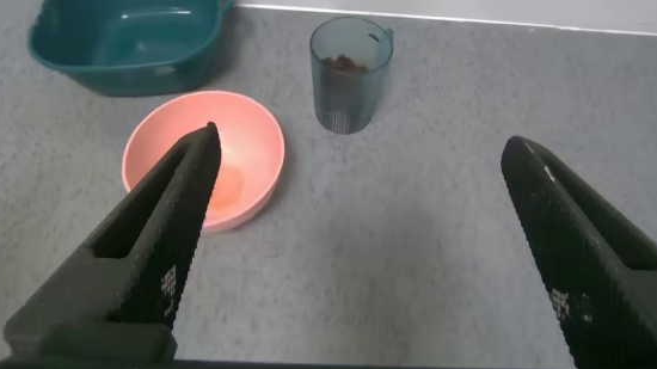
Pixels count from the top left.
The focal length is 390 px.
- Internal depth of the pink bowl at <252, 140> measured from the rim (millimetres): 64 mm
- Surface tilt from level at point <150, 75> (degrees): 70°
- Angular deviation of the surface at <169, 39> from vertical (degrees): 83°
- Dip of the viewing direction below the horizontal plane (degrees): 61°
